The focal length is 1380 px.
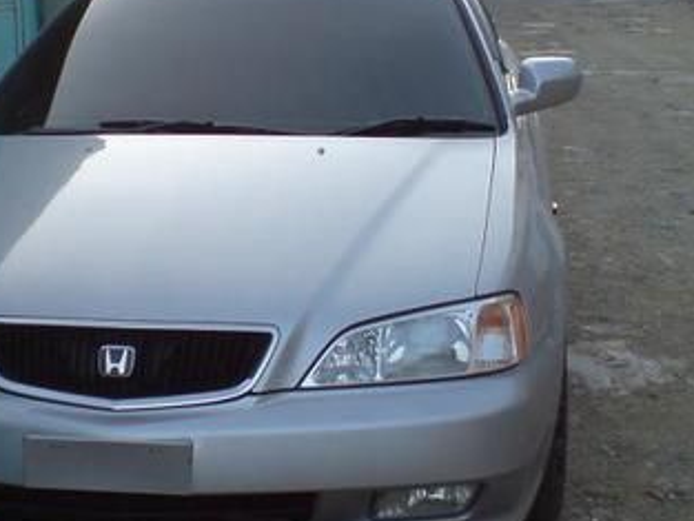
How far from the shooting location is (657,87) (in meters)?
15.6

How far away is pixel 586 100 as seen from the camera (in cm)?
1435

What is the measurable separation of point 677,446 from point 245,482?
2.10 metres

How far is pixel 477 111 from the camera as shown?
4248 millimetres

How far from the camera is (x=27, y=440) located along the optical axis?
9.78 ft

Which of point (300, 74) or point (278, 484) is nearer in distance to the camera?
point (278, 484)

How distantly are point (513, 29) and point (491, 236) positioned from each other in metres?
23.1

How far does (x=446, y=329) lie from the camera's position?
125 inches

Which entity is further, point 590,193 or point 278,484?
point 590,193

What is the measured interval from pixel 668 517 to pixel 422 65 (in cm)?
153

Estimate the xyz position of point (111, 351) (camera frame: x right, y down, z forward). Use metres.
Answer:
(-0.52, 0.20, 3.02)

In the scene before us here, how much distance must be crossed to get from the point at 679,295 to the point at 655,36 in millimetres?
18124

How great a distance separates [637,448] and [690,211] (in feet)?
13.7

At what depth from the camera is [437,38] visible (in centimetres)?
448

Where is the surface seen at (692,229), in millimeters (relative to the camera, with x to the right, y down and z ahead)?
(1931, -181, 7992)

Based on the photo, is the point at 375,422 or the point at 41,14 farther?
the point at 41,14

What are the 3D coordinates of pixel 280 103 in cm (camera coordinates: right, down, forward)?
(-20, -48, 423)

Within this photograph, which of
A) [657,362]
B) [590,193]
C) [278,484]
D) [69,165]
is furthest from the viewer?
[590,193]

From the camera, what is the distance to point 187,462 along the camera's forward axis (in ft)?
9.68

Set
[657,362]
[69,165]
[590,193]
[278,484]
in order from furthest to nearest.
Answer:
[590,193] > [657,362] > [69,165] > [278,484]

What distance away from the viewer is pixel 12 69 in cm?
457

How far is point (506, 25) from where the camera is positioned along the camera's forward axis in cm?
2741

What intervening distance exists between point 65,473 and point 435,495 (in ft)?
2.69
